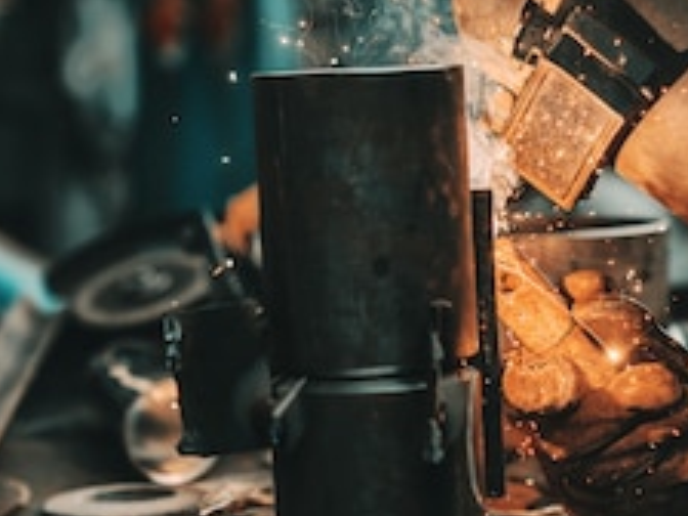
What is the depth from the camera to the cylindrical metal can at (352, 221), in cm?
169.2
